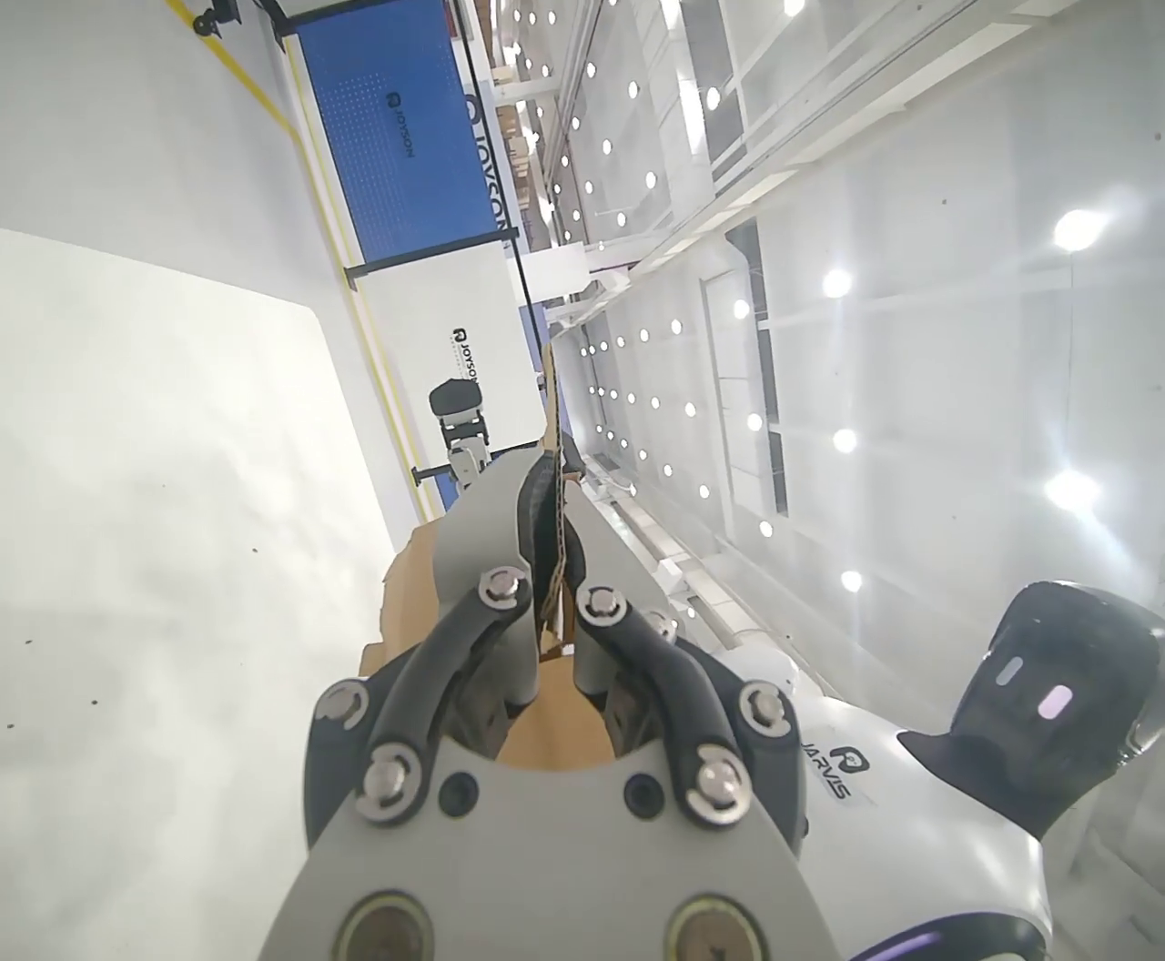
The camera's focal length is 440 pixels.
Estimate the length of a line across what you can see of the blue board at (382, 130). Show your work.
Real span ≈ 88.7 cm
Edge pixels: (330, 144), (467, 109)
Apparent span = √((467 − 330)² + (144 − 109)²) = 141 px
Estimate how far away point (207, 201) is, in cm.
143.0
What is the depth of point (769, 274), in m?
4.944
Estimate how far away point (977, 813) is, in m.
0.367
